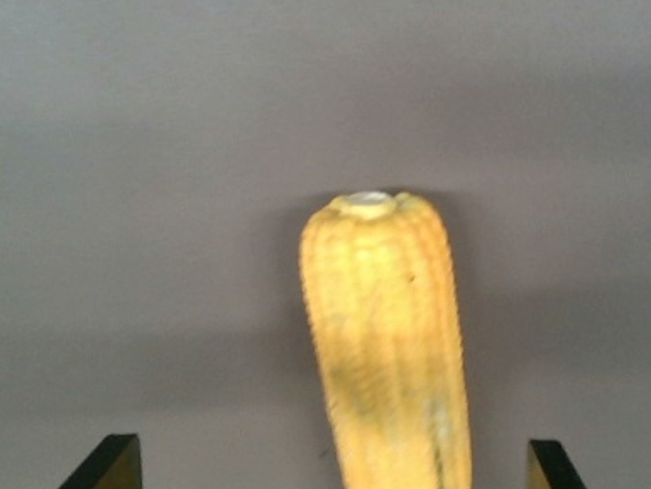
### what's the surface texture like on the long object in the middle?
It has lengthwise rows of small bumps, like kernels.

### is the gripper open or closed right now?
It's open, with the two fingertips spread wide apart.

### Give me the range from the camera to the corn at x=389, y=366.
About 20.6 centimeters from the camera.

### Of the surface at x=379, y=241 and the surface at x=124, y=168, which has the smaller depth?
Looks like the surface at x=379, y=241.

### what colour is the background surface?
dull grey

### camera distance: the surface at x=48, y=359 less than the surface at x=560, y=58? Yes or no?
No

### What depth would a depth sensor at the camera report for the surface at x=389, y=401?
Depth: 21.1 centimeters.

